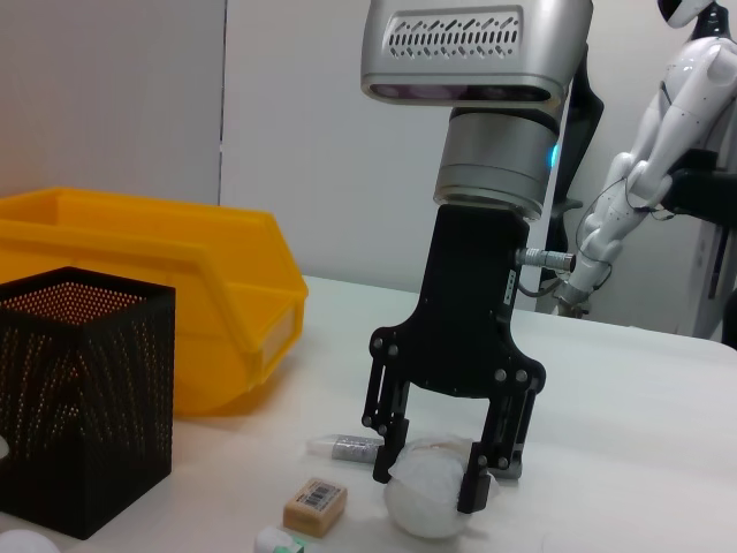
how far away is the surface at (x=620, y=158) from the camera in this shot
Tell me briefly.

Maybe 210.5 centimetres.

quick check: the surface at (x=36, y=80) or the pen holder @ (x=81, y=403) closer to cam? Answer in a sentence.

That would be the pen holder @ (x=81, y=403).

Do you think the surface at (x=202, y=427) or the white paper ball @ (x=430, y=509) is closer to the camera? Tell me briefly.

Should be the white paper ball @ (x=430, y=509).

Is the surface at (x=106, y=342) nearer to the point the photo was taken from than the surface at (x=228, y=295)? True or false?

True

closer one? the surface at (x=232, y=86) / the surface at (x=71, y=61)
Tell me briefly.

The surface at (x=71, y=61).

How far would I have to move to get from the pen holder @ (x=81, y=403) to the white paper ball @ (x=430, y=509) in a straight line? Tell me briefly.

roughly 17.2 centimetres

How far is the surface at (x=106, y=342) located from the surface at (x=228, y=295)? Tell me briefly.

roughly 11.6 centimetres

